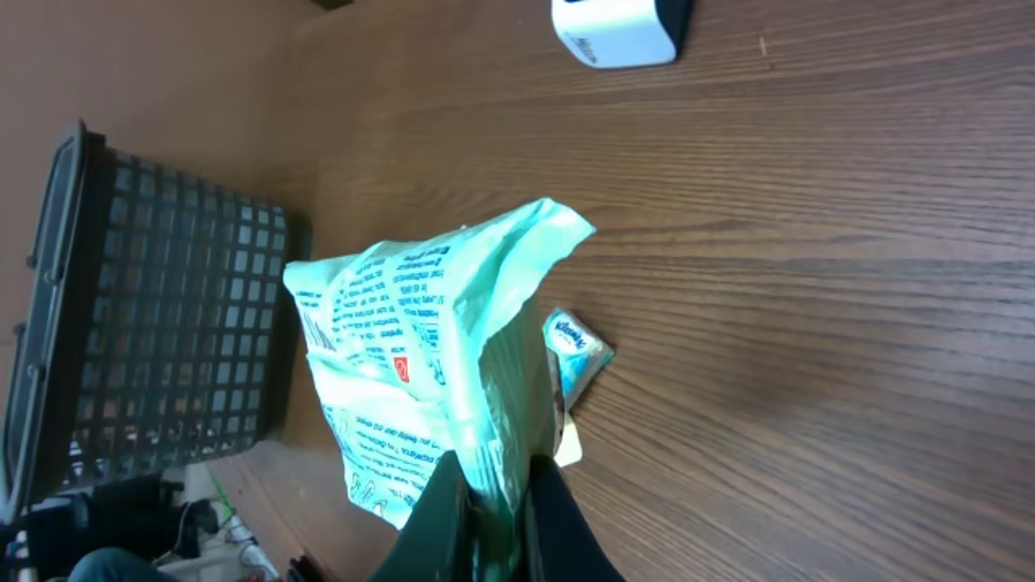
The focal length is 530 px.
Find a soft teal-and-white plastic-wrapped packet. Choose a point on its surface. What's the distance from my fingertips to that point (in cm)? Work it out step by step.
Where the fingertips would meet: at (511, 481), depth ≈ 9.5 cm
Soft teal-and-white plastic-wrapped packet: at (469, 393), depth ≈ 8.3 cm
Forward = object depth − fingertip depth = 8.3 − 9.5 = -1.2 cm
Right of the fingertips ≈ -0.7 cm
Down from the fingertips ≈ -1.8 cm
Straight-line distance = √(forward² + right² + down²) = √((-1.2)² + (-0.7)² + (-1.8)²) = 2.3 cm
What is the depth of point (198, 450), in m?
0.666
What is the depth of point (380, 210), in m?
0.640
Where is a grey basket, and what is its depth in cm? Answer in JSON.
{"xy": [149, 377], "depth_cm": 61.4}
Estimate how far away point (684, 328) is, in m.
0.357
